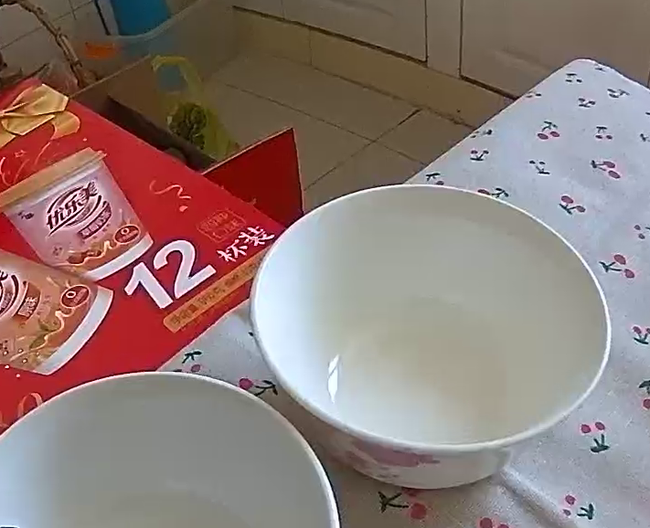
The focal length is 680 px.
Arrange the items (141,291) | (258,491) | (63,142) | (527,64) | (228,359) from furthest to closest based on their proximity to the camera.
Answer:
1. (527,64)
2. (63,142)
3. (141,291)
4. (228,359)
5. (258,491)

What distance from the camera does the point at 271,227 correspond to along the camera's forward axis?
0.352m

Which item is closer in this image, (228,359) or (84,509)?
(84,509)

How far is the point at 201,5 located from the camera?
1.479 m

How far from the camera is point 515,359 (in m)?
0.237

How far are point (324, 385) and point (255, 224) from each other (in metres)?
0.138

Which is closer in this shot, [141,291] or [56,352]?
[56,352]

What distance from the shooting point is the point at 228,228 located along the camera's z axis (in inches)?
13.92

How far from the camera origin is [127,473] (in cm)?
16.7

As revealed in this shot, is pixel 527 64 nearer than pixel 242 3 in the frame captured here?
Yes

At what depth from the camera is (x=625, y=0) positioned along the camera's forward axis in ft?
3.154

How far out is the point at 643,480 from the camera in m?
0.214

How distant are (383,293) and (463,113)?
117.2cm

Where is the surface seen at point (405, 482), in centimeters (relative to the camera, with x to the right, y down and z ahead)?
(2.5, 6.5, 19.9)

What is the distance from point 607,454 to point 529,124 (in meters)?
0.205

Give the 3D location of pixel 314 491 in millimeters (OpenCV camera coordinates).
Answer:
(-2, 51, 147)

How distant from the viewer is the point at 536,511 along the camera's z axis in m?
0.208

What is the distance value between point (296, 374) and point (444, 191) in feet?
0.291

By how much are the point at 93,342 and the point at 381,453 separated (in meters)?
0.180

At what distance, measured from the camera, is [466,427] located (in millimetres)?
232

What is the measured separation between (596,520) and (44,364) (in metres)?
0.244

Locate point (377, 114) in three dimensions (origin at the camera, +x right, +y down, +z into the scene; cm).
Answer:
(11.4, -31.7, 141.7)

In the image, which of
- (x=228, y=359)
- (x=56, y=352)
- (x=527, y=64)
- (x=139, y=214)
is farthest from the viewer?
(x=527, y=64)
